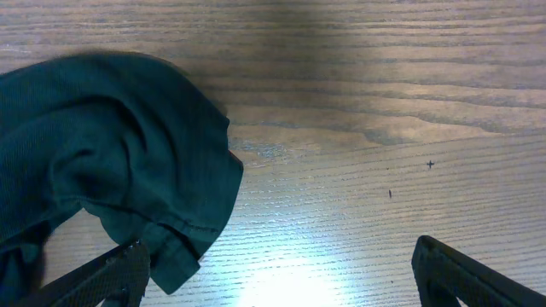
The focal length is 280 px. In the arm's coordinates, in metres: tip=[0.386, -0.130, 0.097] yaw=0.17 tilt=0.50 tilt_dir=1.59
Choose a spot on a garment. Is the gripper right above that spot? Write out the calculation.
Garment: pixel (114, 136)
Where the gripper would land: (261, 206)
Error right in the image ≈ -0.091 m
Error up in the image ≈ 0.046 m
Image right, in the arm's axes = (cos(yaw), sin(yaw)) = (cos(0.17), sin(0.17)) = (0.986, 0.169)
Image up, in the arm's axes = (-sin(yaw), cos(yaw)) = (-0.169, 0.986)
Move = error right × image right + error up × image up = -0.091 × (0.986, 0.169) + 0.046 × (-0.169, 0.986) = (-0.098, 0.030) m
New position = tip + move = (0.386, -0.130) + (-0.098, 0.030) = (0.288, -0.100) m
Distance to move = √((-0.098)² + 0.030²) = 0.102 m
Lined up (within 0.02 m)? 0.102 ≥ 0.02, so no
